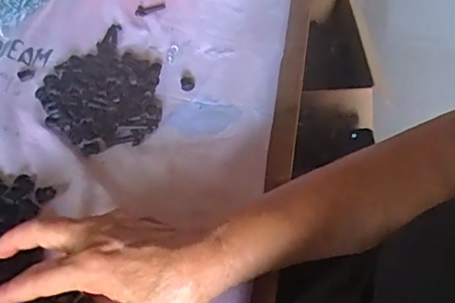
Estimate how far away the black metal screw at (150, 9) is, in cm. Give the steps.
Edges: (135, 11), (165, 8)
Real span ≈ 3.5 cm
Apparent span = √((165 − 135)² + (11 − 8)²) = 30 px
Focal length ≈ 500 px
Distance from the camera = focal length × real span / apparent span = 500 × 3.5 / 30 = 58.3 cm
